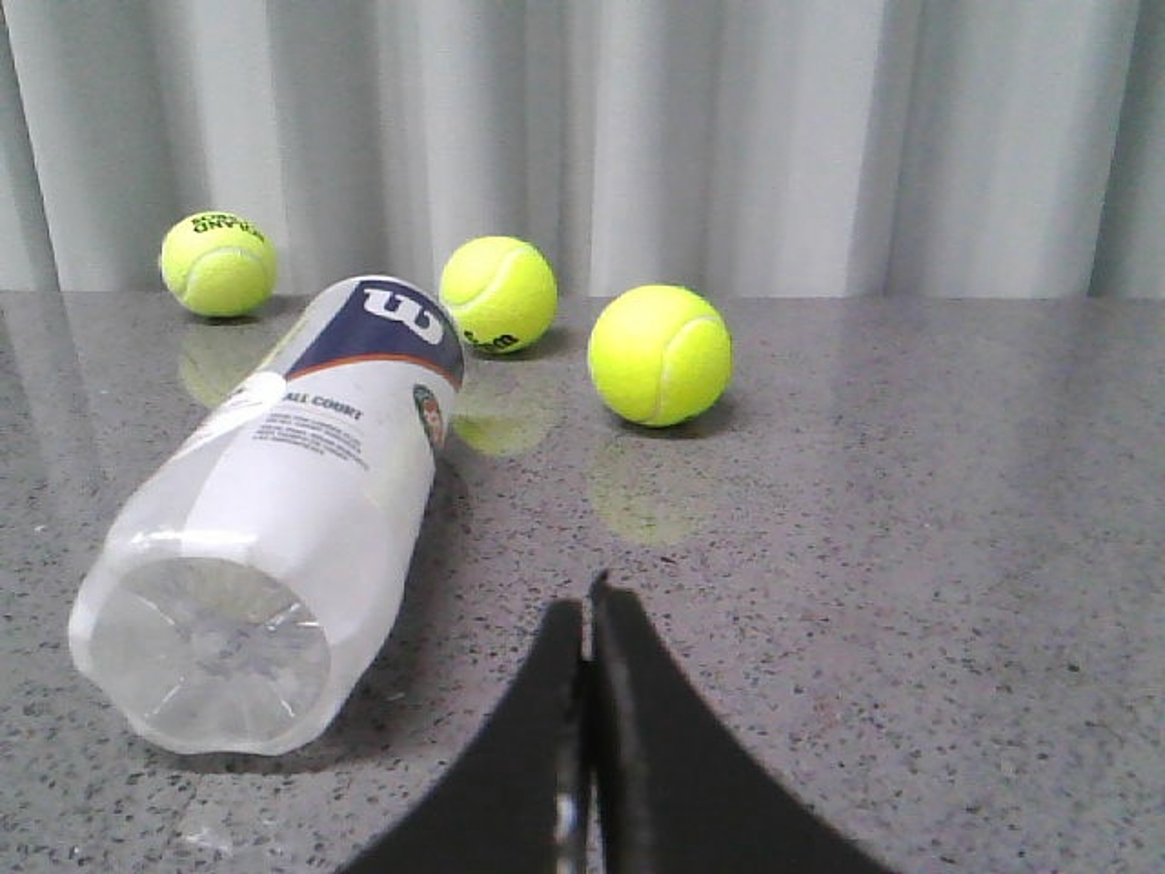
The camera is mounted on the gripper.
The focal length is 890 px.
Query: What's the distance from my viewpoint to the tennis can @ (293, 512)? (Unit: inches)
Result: About 8.7 in
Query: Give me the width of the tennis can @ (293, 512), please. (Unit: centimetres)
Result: About 7.1 cm
